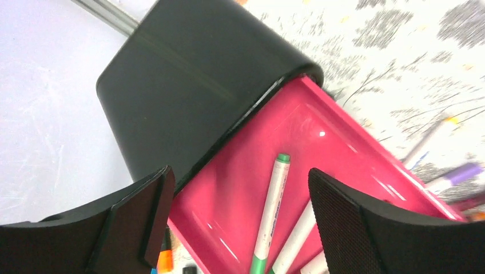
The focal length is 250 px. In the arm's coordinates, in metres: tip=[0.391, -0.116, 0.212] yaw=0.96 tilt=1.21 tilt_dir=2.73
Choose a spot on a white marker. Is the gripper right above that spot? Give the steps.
White marker: pixel (282, 162)
Going straight down, the gripper lands at: (279, 182)
Error right in the image ≈ 0.005 m
Error up in the image ≈ 0.016 m
Image right, in the arm's axes = (cos(yaw), sin(yaw)) = (cos(0.96), sin(0.96)) = (0.574, 0.819)
Image up, in the arm's axes = (-sin(yaw), cos(yaw)) = (-0.819, 0.574)
Move = error right × image right + error up × image up = 0.005 × (0.574, 0.819) + 0.016 × (-0.819, 0.574) = (-0.010, 0.013) m
Goal = tip + move = (0.391, -0.116) + (-0.010, 0.013) = (0.381, -0.103) m
Length of the move = √((-0.010)² + 0.013²) = 0.016 m
Lined up (within 0.02 m)? 0.016 < 0.02, so yes
